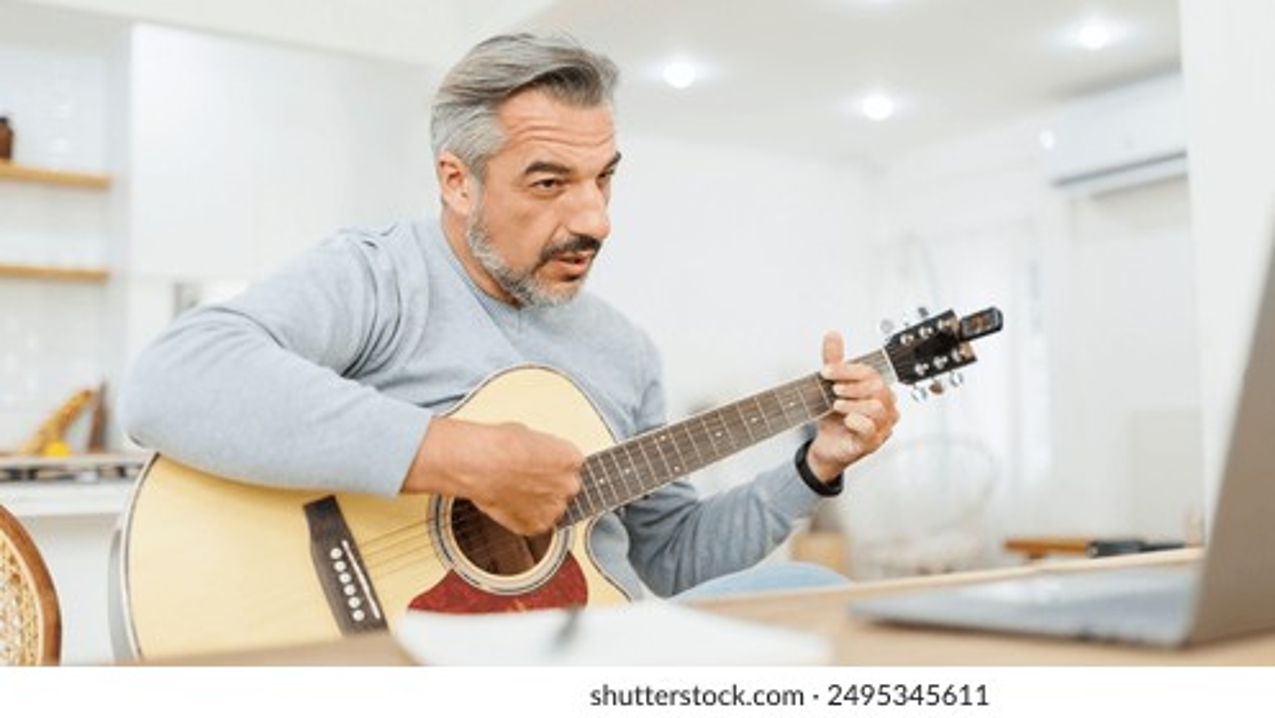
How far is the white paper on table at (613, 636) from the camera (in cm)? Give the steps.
Opposite edges: (394, 639), (825, 639)
Actual size: about 14.8 cm
Size in the image = 825 - 394 = 431 px
Focal length: about 1300 px
Depth = focal length * actual size / size in the image = 1300 * 14.8 / 431 = 44.6 cm
